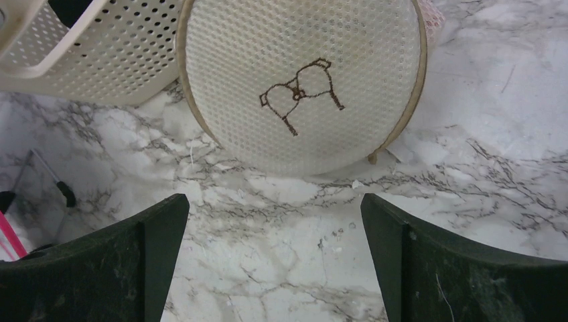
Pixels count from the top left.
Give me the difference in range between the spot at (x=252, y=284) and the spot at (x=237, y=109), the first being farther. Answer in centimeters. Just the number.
9.4
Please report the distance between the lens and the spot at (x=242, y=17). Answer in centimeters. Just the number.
17.3
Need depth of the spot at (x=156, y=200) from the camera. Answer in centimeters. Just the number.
36.7
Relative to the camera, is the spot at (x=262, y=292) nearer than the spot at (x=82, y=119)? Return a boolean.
true
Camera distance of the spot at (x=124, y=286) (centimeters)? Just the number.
9.1
